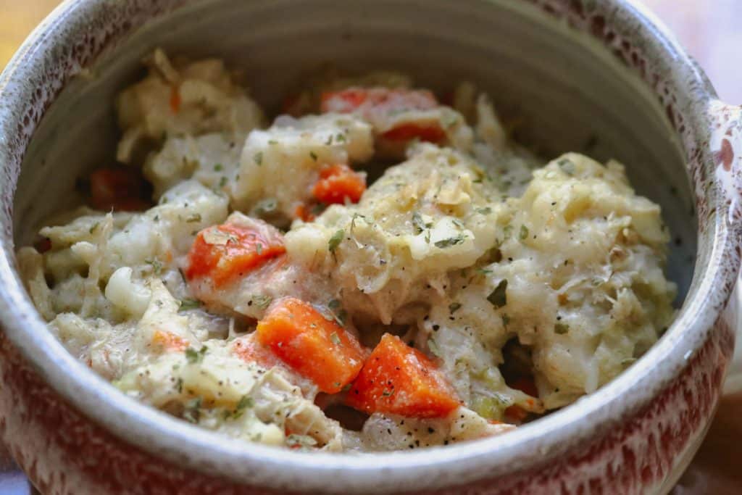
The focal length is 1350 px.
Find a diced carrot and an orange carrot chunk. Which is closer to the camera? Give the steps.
Diced carrot: at (377, 101), depth ≈ 26.8 cm
Orange carrot chunk: at (401, 383), depth ≈ 21.5 cm
Comparison: 21.5 < 26.8
Closer: orange carrot chunk
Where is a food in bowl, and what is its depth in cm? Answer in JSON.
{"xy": [347, 264], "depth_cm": 22.7}
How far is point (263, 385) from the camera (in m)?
0.20
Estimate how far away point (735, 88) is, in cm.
32.1
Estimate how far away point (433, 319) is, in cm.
22.7
